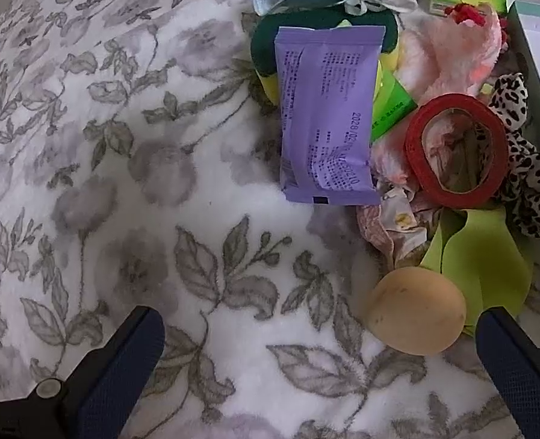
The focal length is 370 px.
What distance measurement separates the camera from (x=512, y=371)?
0.076 metres

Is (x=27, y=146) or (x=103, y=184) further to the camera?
(x=27, y=146)

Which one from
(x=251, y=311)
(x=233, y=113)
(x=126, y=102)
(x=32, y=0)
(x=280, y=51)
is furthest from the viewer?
(x=32, y=0)

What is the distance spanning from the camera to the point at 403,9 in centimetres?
20.0

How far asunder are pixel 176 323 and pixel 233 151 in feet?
0.387

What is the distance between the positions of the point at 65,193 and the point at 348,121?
0.762ft

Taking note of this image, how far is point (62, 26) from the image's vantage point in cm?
37.0

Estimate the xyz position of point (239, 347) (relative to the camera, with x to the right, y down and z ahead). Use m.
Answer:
(-0.019, 0.073, 0.204)

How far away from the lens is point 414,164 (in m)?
0.172

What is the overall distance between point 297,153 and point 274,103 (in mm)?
71

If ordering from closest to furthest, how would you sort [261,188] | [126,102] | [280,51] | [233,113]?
[280,51] → [261,188] → [233,113] → [126,102]

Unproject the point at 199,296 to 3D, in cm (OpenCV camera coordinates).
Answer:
(-4.3, 4.7, 21.9)

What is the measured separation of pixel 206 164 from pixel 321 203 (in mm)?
86

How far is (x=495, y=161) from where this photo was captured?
15.3 cm

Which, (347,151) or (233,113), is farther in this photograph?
(233,113)

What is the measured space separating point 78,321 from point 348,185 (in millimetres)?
206

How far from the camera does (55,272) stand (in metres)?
0.250

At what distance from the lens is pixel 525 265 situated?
0.164 m

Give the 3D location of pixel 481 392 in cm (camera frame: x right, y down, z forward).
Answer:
(11.2, 9.7, 16.2)

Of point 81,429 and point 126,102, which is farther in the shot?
point 126,102

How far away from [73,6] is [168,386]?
0.465 meters

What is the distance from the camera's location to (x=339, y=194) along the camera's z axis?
0.192m

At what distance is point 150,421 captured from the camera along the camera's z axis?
200 millimetres
